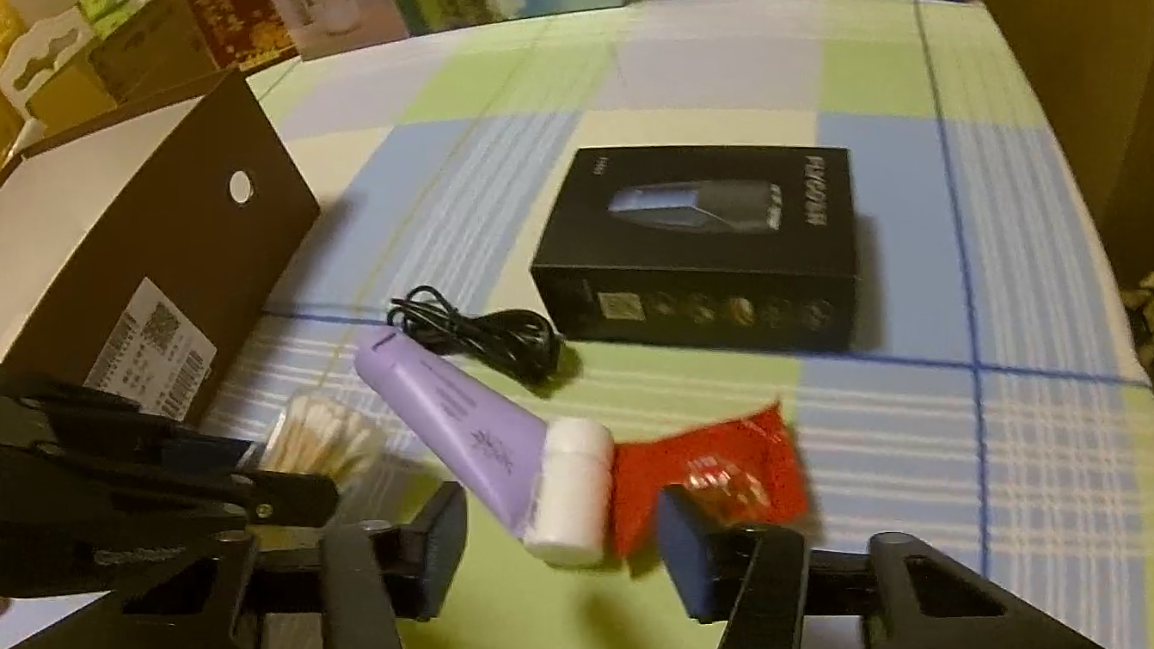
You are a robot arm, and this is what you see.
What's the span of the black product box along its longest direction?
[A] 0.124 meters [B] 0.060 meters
[A] 0.124 meters
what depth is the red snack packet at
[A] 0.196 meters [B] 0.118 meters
[A] 0.196 meters
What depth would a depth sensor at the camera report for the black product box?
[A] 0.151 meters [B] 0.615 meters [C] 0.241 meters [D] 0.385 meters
[C] 0.241 meters
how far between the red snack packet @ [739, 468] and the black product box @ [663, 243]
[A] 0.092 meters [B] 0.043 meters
[A] 0.092 meters
